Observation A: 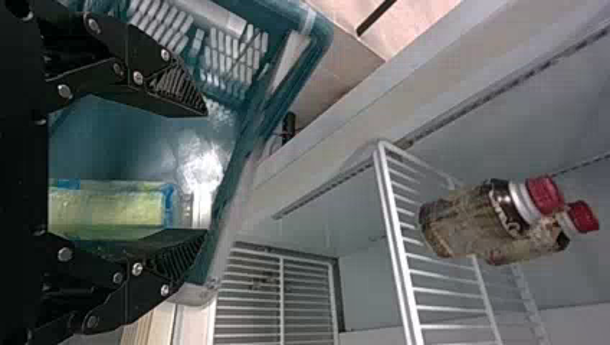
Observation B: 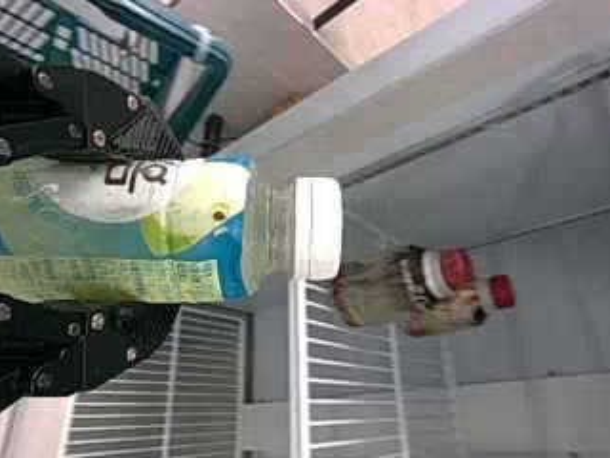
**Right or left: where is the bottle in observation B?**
Left

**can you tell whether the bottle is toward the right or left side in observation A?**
Right

